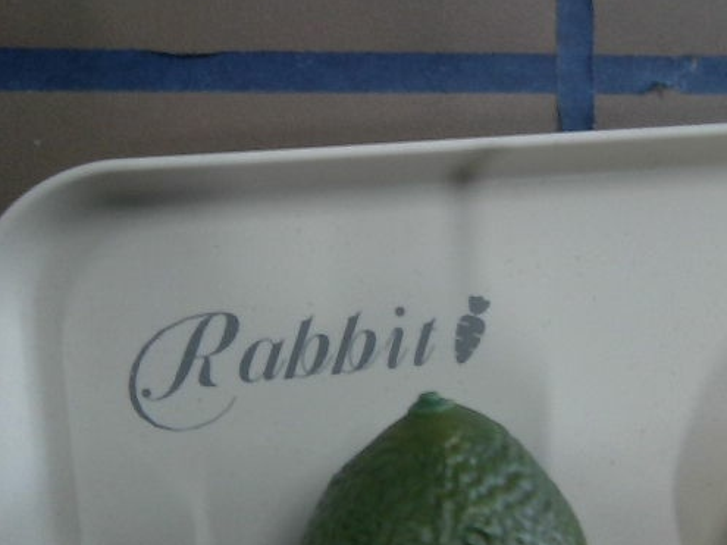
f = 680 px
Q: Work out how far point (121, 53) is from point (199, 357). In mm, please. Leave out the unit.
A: 74
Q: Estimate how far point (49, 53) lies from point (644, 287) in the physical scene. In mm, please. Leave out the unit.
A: 155
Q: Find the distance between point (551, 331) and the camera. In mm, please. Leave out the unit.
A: 171
